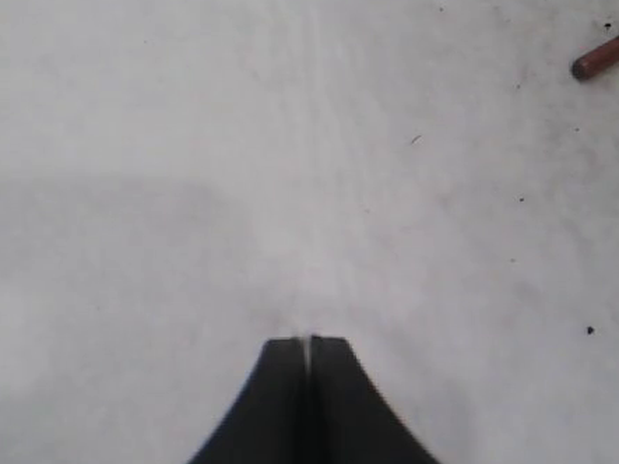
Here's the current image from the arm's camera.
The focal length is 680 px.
the spot at pixel (x=186, y=399) z-depth = 20 centimeters
spatial distance the spot at pixel (x=277, y=227) to the spot at pixel (x=186, y=399) = 6 centimeters
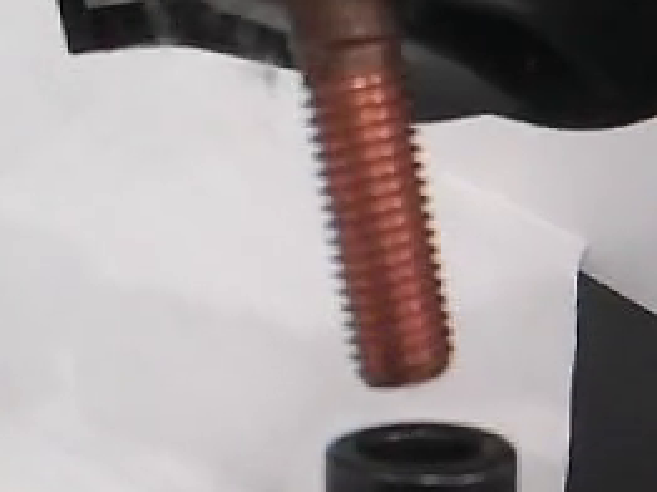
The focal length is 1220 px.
the spot at pixel (x=354, y=99) z-depth = 12 centimeters
spatial distance the spot at pixel (x=174, y=362) to the spot at pixel (x=572, y=365) = 23 centimeters
